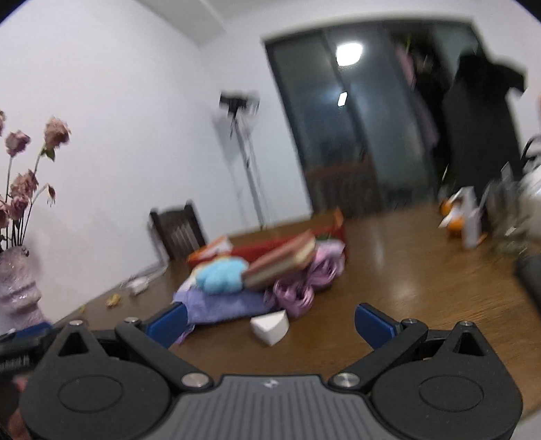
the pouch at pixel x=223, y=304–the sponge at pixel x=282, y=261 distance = 107 mm
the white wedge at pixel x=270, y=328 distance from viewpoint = 263 mm
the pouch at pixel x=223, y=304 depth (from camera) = 345 mm
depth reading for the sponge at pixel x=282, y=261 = 324 mm
